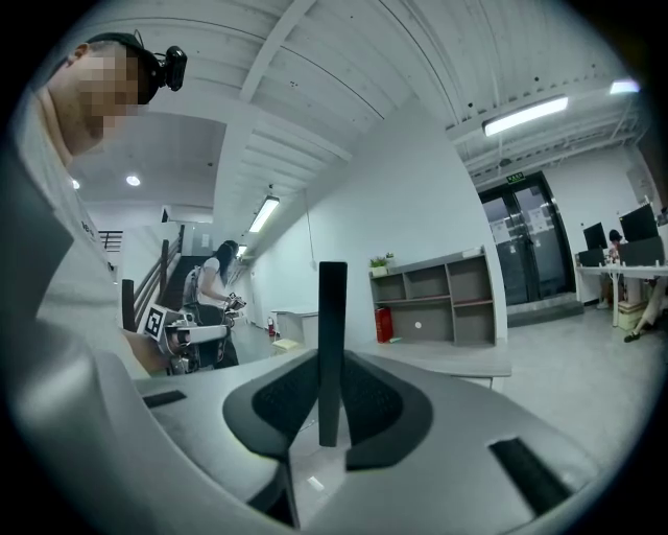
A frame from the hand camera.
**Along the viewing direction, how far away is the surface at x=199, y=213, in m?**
~3.82 m

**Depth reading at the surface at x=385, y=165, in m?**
~1.32 m

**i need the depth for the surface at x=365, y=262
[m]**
~1.52 m

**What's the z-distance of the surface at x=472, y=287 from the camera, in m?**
~0.83 m

